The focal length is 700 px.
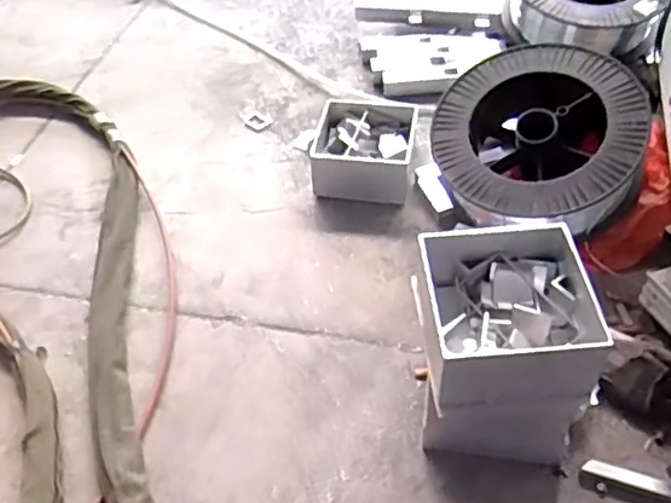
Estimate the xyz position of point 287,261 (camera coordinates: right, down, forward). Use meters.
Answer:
(-0.071, 0.015, 1.029)

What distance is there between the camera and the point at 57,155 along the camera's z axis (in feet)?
4.09

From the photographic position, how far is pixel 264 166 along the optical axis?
1.19 m

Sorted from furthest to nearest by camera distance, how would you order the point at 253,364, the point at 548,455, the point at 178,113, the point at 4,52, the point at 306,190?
the point at 4,52 > the point at 178,113 > the point at 306,190 > the point at 253,364 > the point at 548,455

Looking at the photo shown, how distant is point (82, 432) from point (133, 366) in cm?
10.5

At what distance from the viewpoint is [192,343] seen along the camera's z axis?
3.108 ft

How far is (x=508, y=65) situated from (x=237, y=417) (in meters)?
0.67

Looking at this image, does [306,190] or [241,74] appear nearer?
[306,190]

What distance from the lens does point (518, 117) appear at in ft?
3.45

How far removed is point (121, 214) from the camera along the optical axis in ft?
3.63

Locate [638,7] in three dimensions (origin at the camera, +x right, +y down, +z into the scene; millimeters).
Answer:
(536, -430, 1236)

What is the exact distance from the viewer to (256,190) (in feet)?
3.78

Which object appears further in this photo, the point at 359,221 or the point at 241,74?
the point at 241,74

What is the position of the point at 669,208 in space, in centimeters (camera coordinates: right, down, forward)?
(46.8, -6.0, 98.3)

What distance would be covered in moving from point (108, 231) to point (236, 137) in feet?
0.99

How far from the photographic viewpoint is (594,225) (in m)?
1.03

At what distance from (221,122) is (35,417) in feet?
2.10

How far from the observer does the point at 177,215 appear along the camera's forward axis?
43.60 inches

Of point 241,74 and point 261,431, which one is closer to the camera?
point 261,431

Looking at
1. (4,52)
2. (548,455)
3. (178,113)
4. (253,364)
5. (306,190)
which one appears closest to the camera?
(548,455)

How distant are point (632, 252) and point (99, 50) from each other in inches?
43.58

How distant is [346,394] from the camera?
882 millimetres

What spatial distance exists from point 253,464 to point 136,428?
159 mm
